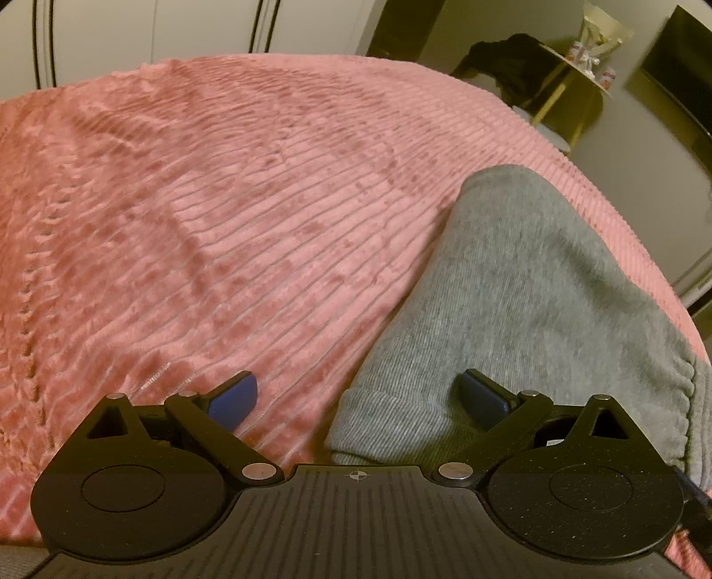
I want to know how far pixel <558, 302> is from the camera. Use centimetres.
17.9 centimetres
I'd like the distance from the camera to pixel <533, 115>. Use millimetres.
1408 millimetres
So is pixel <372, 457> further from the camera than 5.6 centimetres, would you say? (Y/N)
Y
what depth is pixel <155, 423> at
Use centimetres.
8.0 centimetres
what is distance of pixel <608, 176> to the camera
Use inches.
55.2 inches
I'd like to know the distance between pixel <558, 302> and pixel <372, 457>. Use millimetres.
143 millimetres
